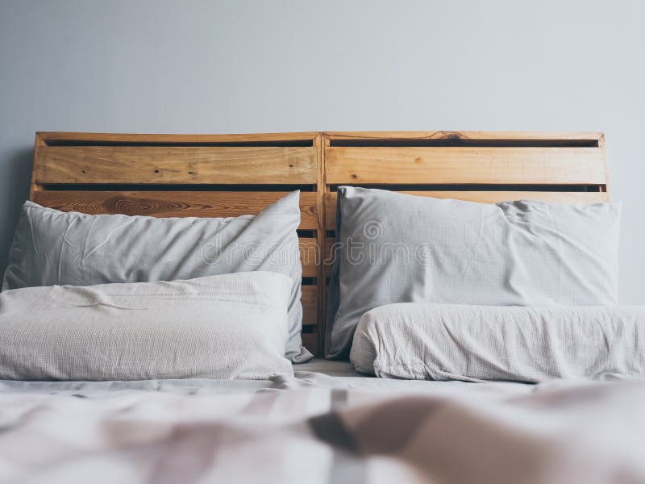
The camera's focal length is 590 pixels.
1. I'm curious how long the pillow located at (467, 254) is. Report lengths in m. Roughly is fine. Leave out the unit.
0.7
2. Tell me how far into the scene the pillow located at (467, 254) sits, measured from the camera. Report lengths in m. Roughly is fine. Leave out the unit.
1.4
